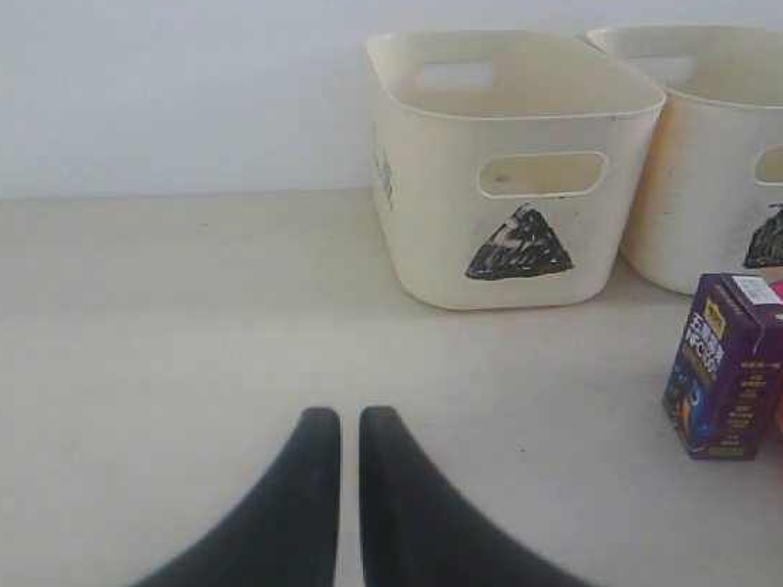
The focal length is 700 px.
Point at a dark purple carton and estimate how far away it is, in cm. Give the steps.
Location: (743, 336)
Edges: (702, 458), (761, 279)
Apparent size = √((761 − 702)² + (458 − 279)²) = 188 px
Actual size ≈ 9.7 cm
Depth = focal length × actual size ÷ apparent size = 700 × 9.7 ÷ 188 = 36.1 cm
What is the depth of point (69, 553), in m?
0.332
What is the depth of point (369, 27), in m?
0.622
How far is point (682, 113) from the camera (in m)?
0.454
